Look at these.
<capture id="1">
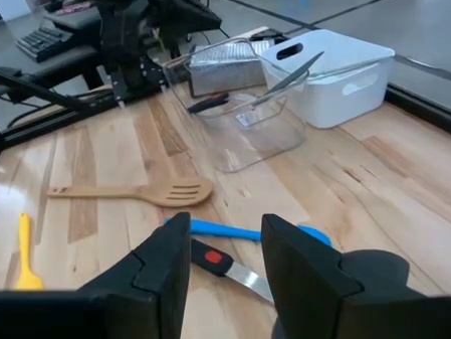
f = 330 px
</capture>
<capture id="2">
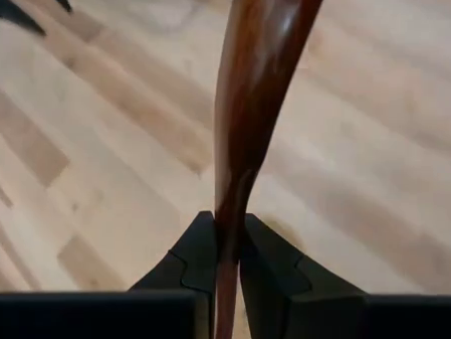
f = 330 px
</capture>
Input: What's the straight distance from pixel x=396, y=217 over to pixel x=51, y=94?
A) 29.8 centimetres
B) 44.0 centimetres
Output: B
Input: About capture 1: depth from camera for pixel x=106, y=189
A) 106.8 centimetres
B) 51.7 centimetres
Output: B
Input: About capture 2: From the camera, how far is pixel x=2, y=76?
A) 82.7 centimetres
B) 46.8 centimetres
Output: B
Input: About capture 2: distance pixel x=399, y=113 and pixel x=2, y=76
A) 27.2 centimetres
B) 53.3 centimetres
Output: B
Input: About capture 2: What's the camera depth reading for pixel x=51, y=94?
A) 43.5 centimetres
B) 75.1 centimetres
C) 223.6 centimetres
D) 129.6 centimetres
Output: A
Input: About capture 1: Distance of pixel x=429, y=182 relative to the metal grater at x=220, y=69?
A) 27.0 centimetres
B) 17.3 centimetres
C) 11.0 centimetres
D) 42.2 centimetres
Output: D
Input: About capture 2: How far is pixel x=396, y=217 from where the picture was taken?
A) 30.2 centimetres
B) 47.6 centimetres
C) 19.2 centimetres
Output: A
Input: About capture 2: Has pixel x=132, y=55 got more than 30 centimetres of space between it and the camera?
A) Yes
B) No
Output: A
